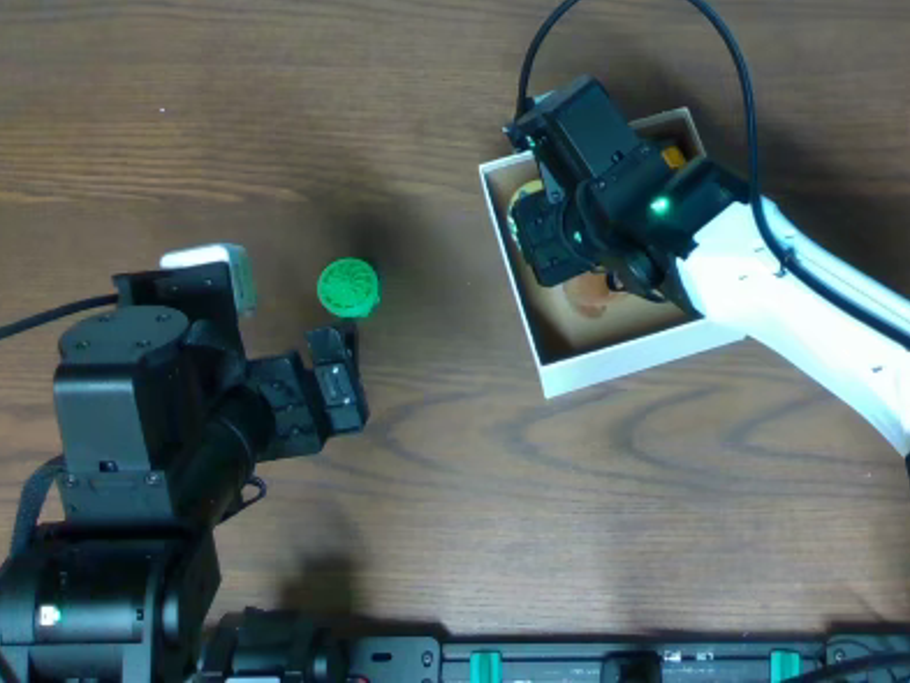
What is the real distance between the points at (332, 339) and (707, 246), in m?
0.220
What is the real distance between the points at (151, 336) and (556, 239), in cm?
33.9
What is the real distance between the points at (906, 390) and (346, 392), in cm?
31.4
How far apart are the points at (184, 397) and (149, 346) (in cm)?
3.2
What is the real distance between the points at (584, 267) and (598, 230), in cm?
8.7
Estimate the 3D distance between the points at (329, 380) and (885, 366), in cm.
31.0
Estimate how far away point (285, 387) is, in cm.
59.2
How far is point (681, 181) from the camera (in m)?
0.618
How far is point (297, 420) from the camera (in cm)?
60.0
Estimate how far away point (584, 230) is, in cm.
71.6
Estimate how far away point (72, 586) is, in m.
0.439
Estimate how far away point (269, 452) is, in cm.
61.1
